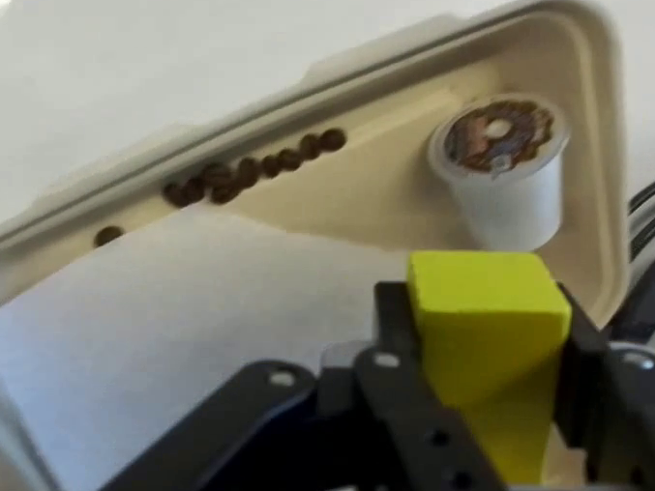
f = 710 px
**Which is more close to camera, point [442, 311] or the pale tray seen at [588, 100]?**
Point [442, 311].

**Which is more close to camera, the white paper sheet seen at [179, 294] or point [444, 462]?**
Point [444, 462].

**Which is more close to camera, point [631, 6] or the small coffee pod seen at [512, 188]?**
The small coffee pod seen at [512, 188].

